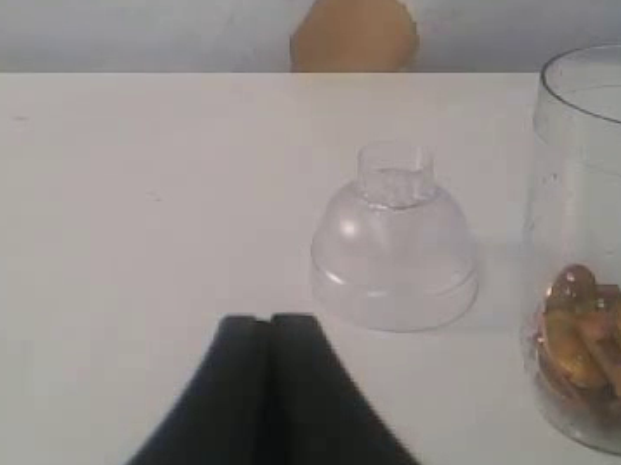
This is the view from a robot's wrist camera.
is point x=503, y=370 further away than 47 cm from cam
(a) Yes
(b) No
b
Point x=42, y=247 to point x=195, y=398, how far?
(a) 10 cm
(b) 5 cm
(c) 18 cm
(d) 34 cm
d
I want the one farther from the camera, point x=42, y=247 or point x=604, y=110.
(a) point x=604, y=110
(b) point x=42, y=247
b
please estimate depth for point x=366, y=158
(a) 41 cm
(b) 21 cm
a
What's the z-distance of point x=259, y=68 from the camera?
(a) 62 cm
(b) 34 cm
a
Camera-to-point x=195, y=398 range?
(a) 24 cm
(b) 39 cm
(c) 9 cm
(d) 15 cm
c
Say the depth of point x=235, y=422.
(a) 9 cm
(b) 6 cm
(c) 3 cm
(d) 4 cm
a
